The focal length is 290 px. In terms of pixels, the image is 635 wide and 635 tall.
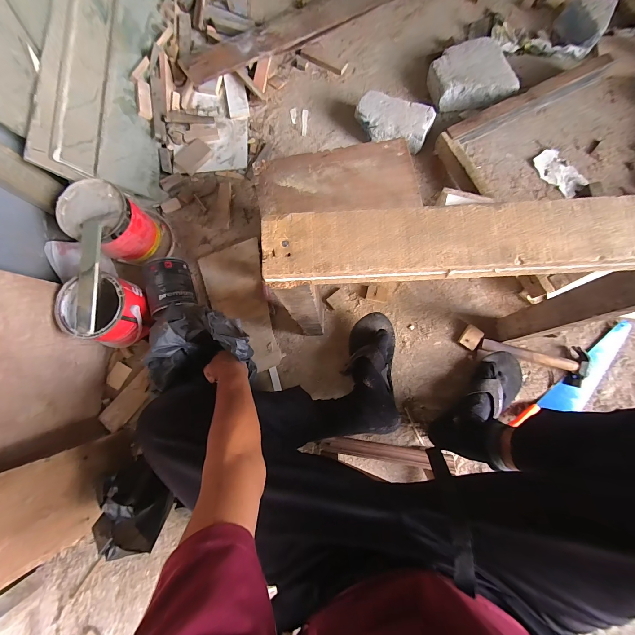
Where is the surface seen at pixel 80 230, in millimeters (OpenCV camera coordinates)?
(-526, -194, 634)

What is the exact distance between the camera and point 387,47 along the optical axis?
2.922 ft

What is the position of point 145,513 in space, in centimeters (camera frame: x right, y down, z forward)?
(-35.1, 39.9, 58.2)

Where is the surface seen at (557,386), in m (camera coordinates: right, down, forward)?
(0.596, 0.172, 0.709)

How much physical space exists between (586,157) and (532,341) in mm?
545

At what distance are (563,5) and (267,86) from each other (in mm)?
924

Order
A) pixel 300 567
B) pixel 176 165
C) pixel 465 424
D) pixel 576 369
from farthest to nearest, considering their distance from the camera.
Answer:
pixel 176 165, pixel 576 369, pixel 465 424, pixel 300 567

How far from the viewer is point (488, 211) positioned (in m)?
0.23

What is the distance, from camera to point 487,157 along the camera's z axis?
0.81 meters

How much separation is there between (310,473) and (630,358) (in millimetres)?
833

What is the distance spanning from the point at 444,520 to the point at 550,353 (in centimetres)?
59.0

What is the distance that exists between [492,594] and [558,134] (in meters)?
1.07

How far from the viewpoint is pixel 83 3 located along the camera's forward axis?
74.5 cm

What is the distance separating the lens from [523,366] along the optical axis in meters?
0.71

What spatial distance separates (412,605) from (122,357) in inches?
30.70

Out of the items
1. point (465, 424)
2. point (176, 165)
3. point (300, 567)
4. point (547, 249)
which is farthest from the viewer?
point (176, 165)

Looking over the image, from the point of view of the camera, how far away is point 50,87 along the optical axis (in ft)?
2.17

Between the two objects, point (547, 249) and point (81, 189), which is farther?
point (81, 189)

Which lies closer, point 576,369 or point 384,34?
point 576,369

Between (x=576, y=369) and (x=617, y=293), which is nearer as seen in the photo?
(x=617, y=293)

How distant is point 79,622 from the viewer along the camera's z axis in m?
0.69

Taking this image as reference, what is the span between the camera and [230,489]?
1.003 ft

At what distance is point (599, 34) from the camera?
79.5cm
